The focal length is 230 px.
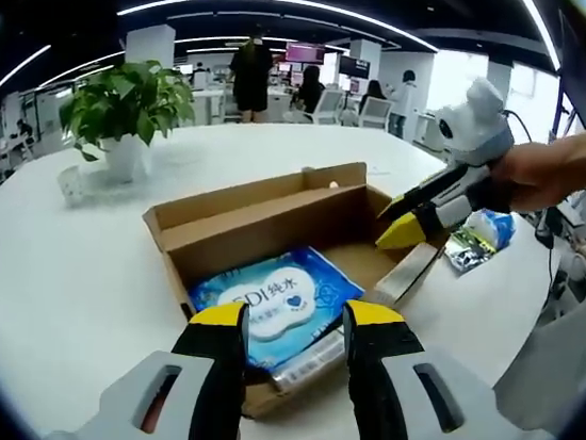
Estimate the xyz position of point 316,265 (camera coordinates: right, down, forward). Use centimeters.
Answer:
(2.9, 5.7, 27.5)

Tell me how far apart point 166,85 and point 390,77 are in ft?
23.330

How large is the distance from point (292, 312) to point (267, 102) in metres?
2.931

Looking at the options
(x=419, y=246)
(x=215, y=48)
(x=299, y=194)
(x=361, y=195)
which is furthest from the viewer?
(x=215, y=48)

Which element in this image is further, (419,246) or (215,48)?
(215,48)

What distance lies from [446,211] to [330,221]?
0.577 feet

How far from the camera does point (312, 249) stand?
29.4cm

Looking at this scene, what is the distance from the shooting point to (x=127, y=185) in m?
0.446

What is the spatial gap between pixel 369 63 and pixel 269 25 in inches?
124.87

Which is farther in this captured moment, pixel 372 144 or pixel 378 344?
pixel 372 144

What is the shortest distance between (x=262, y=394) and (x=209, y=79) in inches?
237.24

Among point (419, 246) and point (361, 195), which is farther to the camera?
point (361, 195)

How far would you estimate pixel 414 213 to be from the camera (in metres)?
0.182

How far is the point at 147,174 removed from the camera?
1.612 feet

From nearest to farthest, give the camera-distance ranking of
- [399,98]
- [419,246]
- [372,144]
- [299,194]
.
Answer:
[419,246] → [299,194] → [372,144] → [399,98]

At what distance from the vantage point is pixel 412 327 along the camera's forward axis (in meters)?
0.227

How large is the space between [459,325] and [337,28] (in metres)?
6.689

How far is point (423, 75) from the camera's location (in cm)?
433.3

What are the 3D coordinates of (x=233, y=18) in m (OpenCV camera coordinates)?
(-1.491, -4.823, 3.678)

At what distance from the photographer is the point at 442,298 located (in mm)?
260

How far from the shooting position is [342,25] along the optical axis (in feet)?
13.210

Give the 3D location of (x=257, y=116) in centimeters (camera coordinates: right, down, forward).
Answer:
(-47.1, -133.3, 268.7)

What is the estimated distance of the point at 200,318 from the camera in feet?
0.288
